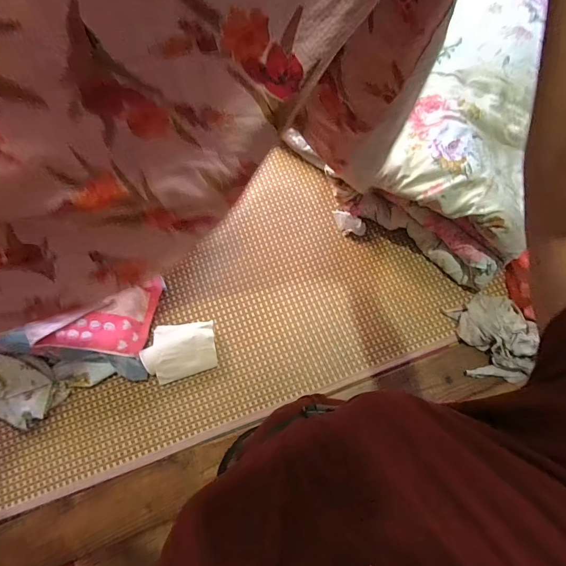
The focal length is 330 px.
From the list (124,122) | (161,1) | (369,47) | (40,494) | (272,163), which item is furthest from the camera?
(272,163)

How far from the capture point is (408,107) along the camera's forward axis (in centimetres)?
49.9

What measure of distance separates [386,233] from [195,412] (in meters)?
0.602

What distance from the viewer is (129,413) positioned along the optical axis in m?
0.704

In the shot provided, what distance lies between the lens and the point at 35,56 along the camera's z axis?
0.896ft

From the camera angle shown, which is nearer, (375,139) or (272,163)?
(375,139)

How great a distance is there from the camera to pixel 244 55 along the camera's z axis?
0.994ft

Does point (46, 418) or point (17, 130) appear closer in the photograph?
point (17, 130)

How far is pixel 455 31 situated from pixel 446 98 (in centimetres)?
16.6

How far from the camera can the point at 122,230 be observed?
48.7 cm

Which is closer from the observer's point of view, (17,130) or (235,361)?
(17,130)

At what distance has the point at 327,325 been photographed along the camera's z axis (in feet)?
2.454

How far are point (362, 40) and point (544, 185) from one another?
1.003 ft

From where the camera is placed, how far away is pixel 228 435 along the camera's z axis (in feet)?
2.204

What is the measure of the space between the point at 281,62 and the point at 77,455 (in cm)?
79.2

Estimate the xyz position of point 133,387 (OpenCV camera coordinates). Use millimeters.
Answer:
(-310, 220, 711)

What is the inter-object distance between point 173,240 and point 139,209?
0.106 metres

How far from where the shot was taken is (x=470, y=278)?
0.718 m

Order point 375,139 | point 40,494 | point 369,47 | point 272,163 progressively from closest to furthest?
1. point 369,47
2. point 375,139
3. point 40,494
4. point 272,163

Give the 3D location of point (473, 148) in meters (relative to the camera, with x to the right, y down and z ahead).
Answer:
(0.357, -0.250, 0.604)

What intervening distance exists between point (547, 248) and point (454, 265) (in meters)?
0.539

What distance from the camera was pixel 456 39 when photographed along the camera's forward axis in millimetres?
655

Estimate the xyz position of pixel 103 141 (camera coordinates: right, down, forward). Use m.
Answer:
(-0.185, -0.146, 0.358)
